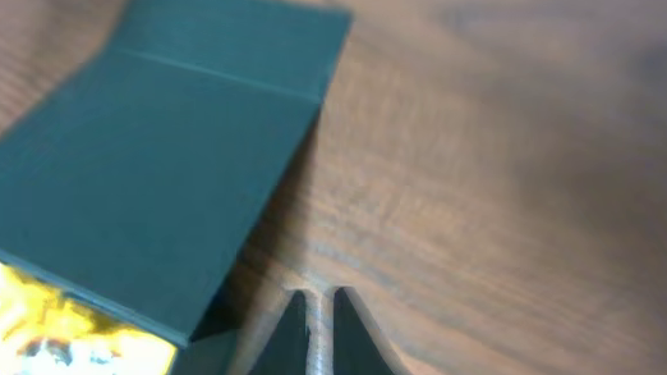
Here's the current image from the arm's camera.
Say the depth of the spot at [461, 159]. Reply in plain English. 0.283 metres, roughly.
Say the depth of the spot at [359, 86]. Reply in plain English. 0.303 metres, roughly.
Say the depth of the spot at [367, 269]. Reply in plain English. 0.277 metres, roughly.
